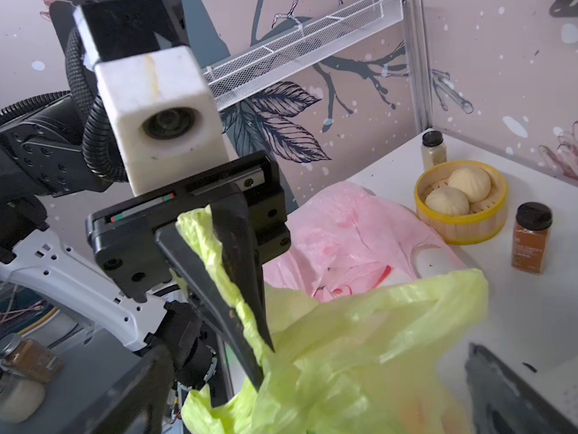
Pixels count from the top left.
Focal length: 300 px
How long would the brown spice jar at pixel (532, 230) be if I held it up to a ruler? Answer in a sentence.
I make the brown spice jar at pixel (532, 230) about 4.3 inches.

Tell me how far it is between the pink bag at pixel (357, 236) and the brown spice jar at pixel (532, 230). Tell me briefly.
Close to 12.1 inches.

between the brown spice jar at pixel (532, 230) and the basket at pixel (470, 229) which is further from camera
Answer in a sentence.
The basket sits farther back.

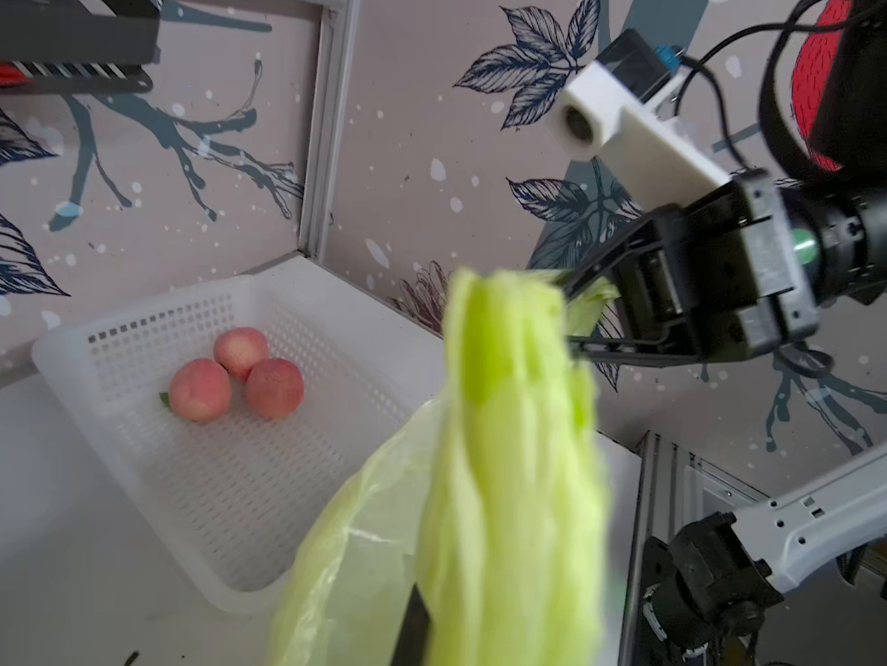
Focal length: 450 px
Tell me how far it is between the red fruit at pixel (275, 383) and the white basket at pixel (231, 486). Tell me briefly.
Close to 4.5 inches.

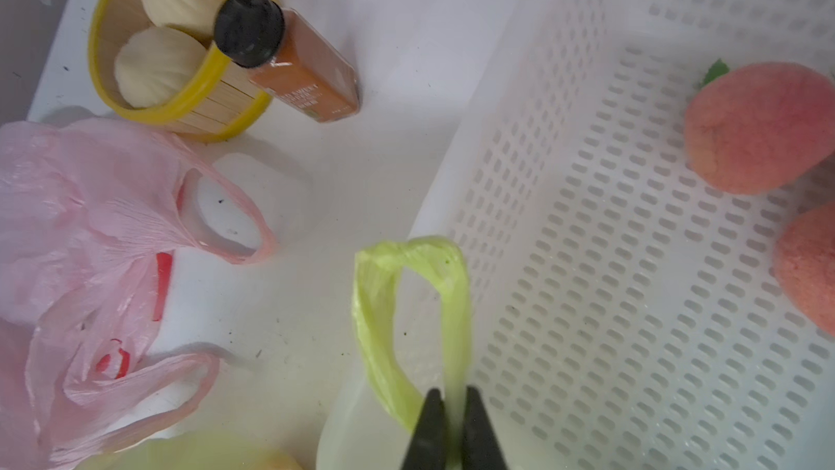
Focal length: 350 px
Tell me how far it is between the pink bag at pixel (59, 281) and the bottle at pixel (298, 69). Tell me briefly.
Close to 14.2 inches.

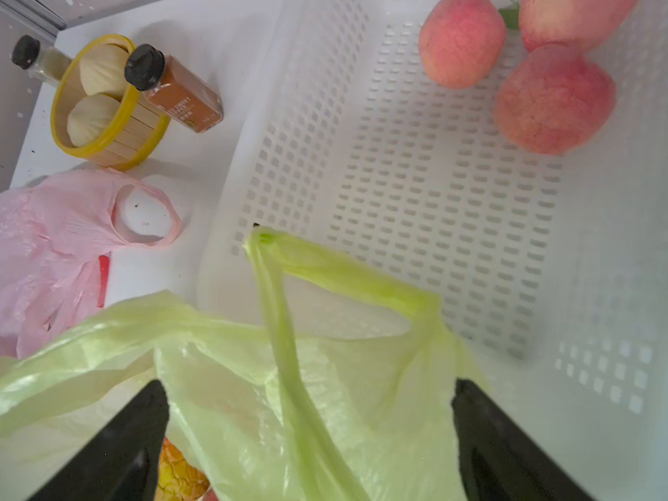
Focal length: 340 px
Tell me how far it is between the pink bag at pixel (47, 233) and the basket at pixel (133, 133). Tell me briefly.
Close to 8.5 inches.

